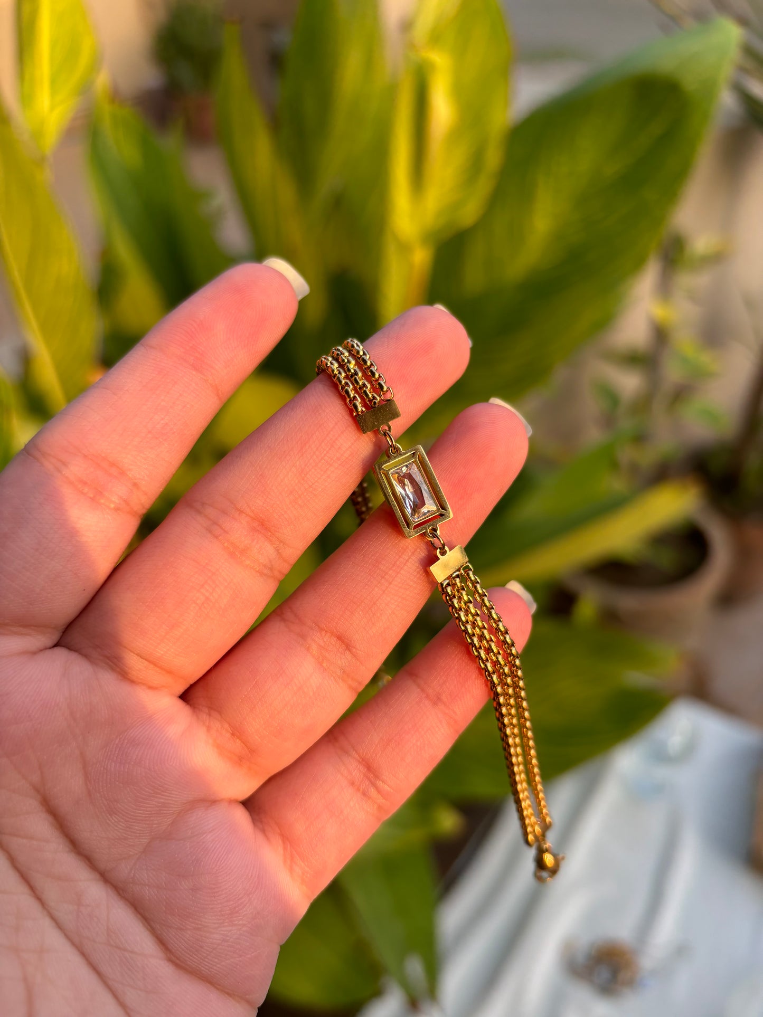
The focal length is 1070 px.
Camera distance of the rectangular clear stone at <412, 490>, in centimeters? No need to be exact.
16 centimeters

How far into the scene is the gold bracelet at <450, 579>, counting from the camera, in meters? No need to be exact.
0.17 meters

